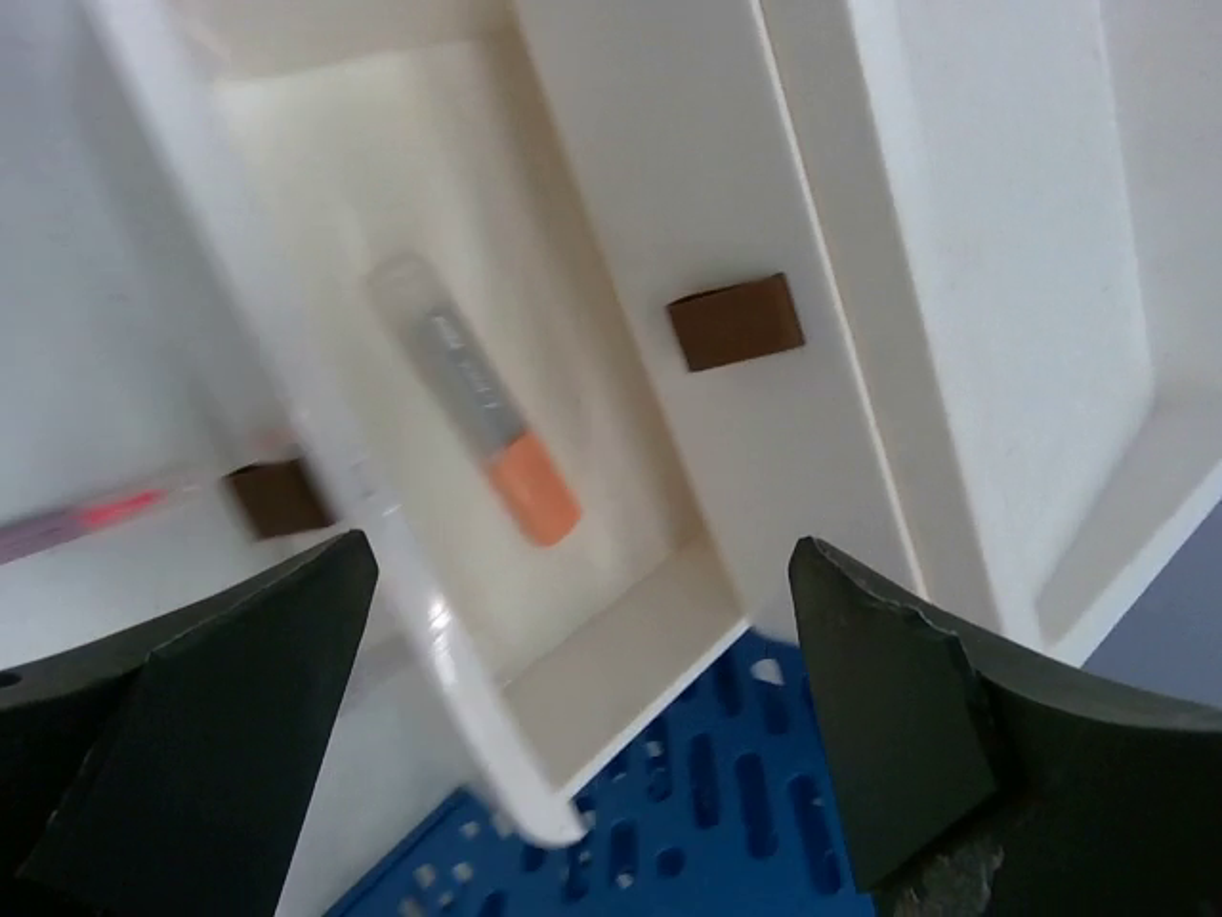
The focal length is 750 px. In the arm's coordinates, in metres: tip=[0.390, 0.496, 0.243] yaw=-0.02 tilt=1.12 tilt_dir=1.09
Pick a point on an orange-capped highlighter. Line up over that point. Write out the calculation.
Orange-capped highlighter: at (520, 467)
Going straight down, the gripper lands at: (419, 540)
Gap right in the image ≈ 0.063 m
Gap up in the image ≈ 0.023 m
Image right, in the arm's axes = (cos(yaw), sin(yaw)) = (cos(-0.02), sin(-0.02)) = (1.000, -0.020)
Image up, in the arm's axes = (-sin(yaw), cos(yaw)) = (0.020, 1.000)
Move = gap right × image right + gap up × image up = 0.063 × (1.000, -0.020) + 0.023 × (0.020, 1.000) = (0.063, 0.022) m
Goal = tip + move = (0.390, 0.496) + (0.063, 0.022) = (0.453, 0.518) m
Distance to move = √(0.063² + 0.022²) = 0.067 m
Lined up to begin with (within 0.02 m)? 0.067 ≥ 0.02, so no
